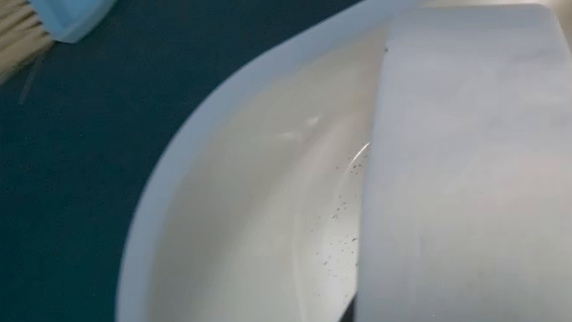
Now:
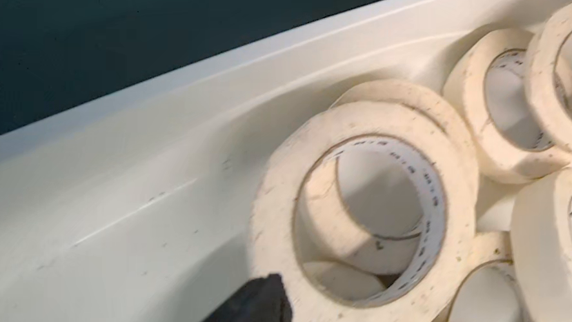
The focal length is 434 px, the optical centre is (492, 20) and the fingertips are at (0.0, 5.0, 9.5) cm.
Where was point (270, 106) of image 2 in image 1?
out of view
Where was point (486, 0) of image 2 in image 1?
out of view
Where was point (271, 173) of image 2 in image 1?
out of view
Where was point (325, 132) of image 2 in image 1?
out of view
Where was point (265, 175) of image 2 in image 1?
out of view
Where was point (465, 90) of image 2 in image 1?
out of view
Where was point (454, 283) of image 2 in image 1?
out of view
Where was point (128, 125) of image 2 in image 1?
[460, 0]
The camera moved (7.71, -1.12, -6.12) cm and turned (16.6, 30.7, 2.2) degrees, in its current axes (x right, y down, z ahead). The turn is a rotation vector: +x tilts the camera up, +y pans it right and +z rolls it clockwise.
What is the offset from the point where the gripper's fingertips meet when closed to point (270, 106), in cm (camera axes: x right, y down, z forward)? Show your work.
In image 1: out of view, so can't triangulate
Depth ≈ 26.5 cm
Right of the camera ≈ -13.6 cm
Down from the camera ≈ 4.9 cm
From the fingertips = (right, down, depth) - fingertips = (-13.6, 4.9, 26.5) - (0.0, 5.0, 9.5) = (-13.6, -0.1, 17.0) cm
Between the fingers? no
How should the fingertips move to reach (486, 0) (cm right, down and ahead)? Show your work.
In image 1: out of view, so can't triangulate
Depth ≈ 33.0 cm
Right of the camera = (x - centre x) · depth / focal length = (486 - 492) · 33.0 / 434 = -0.5 cm
Down from the camera = (y - centre y) · depth / focal length = (0 - 20) · 33.0 / 434 = -1.5 cm
From the fingertips = (right, down, depth) - fingertips = (-0.5, -1.5, 33.0) - (0.0, 5.0, 9.5) = (-0.5, -6.5, 23.5) cm
Between the fingers? no
